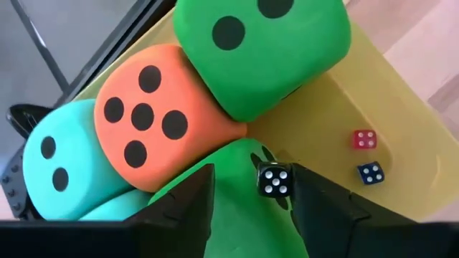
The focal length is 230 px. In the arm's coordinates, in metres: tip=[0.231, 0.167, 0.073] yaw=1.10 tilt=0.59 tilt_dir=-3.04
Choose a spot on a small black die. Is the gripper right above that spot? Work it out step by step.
Small black die: at (275, 180)
Going straight down, the gripper lands at: (255, 171)
Offset right in the image ~ 0.012 m
Offset up in the image ~ -0.003 m
Image right, in the arm's axes = (cos(yaw), sin(yaw)) = (cos(1.10), sin(1.10)) = (0.454, 0.891)
Image up, in the arm's axes = (-sin(yaw), cos(yaw)) = (-0.891, 0.454)
Move = offset right * image right + offset up * image up = 0.012 * (0.454, 0.891) + (-0.003) * (-0.891, 0.454) = (0.008, 0.009) m
Target = tip + move = (0.231, 0.167) + (0.008, 0.009) = (0.239, 0.176) m
Distance to move = sqrt(0.008**2 + 0.009**2) = 0.012 m
Lined up (within 0.02 m)? 0.012 < 0.02, so yes
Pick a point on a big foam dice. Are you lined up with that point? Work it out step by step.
Big foam dice: at (155, 117)
Going straight down, the gripper lands at: (255, 171)
Offset right in the image ~ -0.059 m
Offset up in the image ~ 0.030 m
Image right, in the arm's axes = (cos(yaw), sin(yaw)) = (cos(1.10), sin(1.10)) = (0.454, 0.891)
Image up, in the arm's axes = (-sin(yaw), cos(yaw)) = (-0.891, 0.454)
Move = offset right * image right + offset up * image up = -0.059 * (0.454, 0.891) + 0.030 * (-0.891, 0.454) = (-0.054, -0.039) m
Target = tip + move = (0.231, 0.167) + (-0.054, -0.039) = (0.177, 0.128) m
Distance to move = sqrt((-0.054)**2 + (-0.039)**2) = 0.067 m
Lined up (within 0.02 m)? 0.067 >= 0.02, so no
